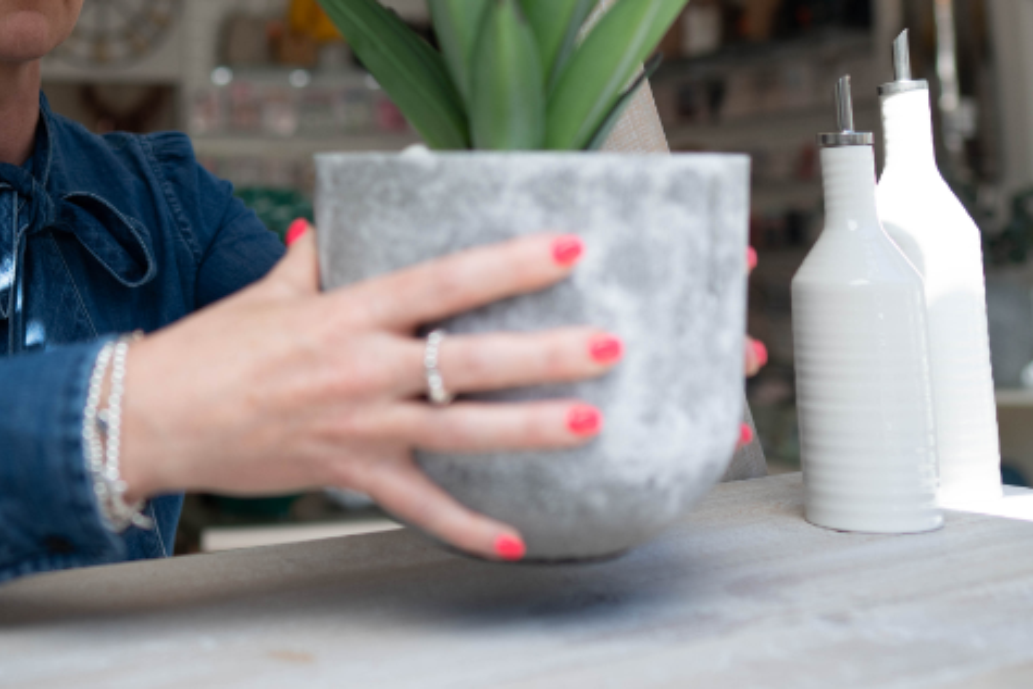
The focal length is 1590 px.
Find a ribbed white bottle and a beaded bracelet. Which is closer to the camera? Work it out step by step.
Ribbed white bottle: pixel (947, 287), depth ≈ 78.3 cm
Beaded bracelet: pixel (109, 440), depth ≈ 55.4 cm
Compare the depths: 55.4 < 78.3
Closer: beaded bracelet
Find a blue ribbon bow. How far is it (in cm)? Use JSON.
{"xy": [7, 235], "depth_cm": 93.6}
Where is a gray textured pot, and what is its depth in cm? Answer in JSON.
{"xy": [612, 290], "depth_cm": 55.2}
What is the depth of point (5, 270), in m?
0.941
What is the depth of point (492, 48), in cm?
55.8
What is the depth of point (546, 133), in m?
0.593
